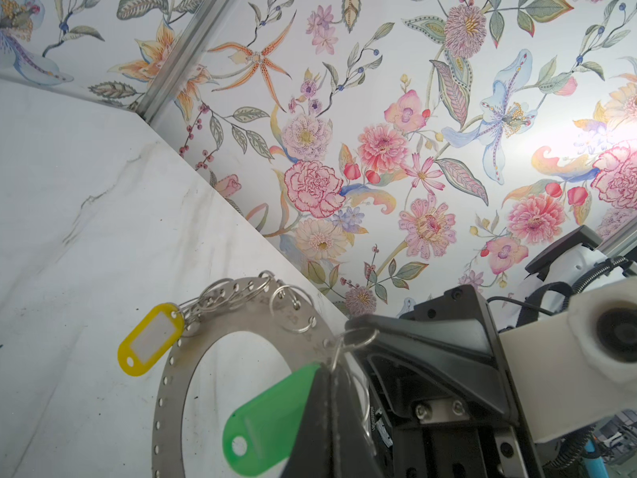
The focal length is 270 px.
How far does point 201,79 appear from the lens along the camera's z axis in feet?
2.154

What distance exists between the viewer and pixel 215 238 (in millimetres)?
486

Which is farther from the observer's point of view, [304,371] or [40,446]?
[40,446]

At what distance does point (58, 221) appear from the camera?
0.969ft

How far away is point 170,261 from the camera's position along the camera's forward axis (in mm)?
371

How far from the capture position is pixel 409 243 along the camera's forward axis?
2.233ft

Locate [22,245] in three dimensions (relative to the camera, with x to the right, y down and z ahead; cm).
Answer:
(-26.7, 0.6, 25.4)

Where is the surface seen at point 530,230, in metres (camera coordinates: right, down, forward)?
(0.521, -0.019, 0.637)

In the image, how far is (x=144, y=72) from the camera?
60.5 cm

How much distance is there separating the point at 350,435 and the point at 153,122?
81.8cm

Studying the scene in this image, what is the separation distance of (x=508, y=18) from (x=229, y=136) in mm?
676

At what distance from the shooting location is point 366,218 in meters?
0.679

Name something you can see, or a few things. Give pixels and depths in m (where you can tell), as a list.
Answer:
- green tag (266, 422)
- worktop (55, 206): 0.305 m
- keyring (169, 414)

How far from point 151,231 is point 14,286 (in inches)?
6.45

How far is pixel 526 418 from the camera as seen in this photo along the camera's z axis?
137 millimetres

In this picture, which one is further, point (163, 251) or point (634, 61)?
point (634, 61)

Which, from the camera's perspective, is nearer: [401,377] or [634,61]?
[401,377]

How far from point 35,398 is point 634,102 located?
3.371ft
